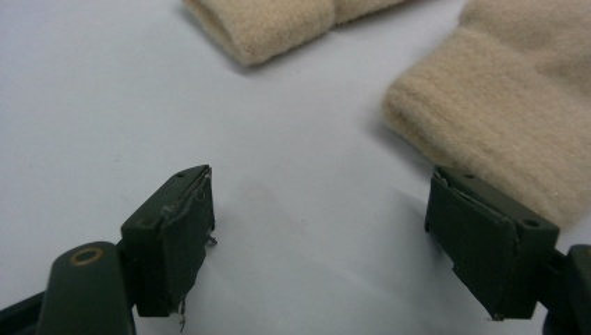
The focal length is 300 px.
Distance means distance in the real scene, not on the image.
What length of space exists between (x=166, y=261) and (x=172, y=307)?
1.1 centimetres

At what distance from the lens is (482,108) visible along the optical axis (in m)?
0.104

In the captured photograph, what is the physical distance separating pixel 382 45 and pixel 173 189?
0.409 feet

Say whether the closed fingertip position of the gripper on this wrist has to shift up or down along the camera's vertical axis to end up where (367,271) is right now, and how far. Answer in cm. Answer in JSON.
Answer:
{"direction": "down", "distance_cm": 2.7}

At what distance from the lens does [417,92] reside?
0.107 m

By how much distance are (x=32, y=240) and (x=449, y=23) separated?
0.208 metres

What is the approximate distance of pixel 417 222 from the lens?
0.349 ft

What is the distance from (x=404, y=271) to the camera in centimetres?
9.8

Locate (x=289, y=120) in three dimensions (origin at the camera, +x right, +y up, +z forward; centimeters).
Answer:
(-0.2, 1.9, 12.7)

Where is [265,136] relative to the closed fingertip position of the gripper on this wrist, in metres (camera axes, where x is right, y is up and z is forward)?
(-0.021, 0.019, 0.011)

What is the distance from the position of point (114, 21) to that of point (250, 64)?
8.5 centimetres

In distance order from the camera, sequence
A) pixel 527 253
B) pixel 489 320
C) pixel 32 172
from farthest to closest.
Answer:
pixel 32 172, pixel 489 320, pixel 527 253

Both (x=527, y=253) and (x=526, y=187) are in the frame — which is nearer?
(x=527, y=253)

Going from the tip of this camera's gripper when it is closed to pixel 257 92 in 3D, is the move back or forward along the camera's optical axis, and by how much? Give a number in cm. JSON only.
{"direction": "forward", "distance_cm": 2.2}

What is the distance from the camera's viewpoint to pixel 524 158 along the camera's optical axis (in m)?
0.097

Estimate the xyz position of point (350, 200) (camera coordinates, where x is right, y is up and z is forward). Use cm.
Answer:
(2.0, -1.2, 11.0)

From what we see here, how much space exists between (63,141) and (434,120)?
0.472 ft

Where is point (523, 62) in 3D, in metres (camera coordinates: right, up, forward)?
(0.085, 0.039, 0.111)

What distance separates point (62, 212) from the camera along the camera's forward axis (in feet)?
0.354

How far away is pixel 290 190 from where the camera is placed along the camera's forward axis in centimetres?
11.2

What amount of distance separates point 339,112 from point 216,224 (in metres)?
0.068

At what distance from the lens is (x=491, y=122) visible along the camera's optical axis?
0.102 meters

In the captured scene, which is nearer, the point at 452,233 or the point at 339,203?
the point at 452,233

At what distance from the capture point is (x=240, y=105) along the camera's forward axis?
0.431 ft

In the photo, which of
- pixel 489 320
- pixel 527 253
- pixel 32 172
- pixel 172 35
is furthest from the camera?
pixel 172 35

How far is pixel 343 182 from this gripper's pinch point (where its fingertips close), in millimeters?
10

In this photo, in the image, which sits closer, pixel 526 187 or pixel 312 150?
pixel 526 187
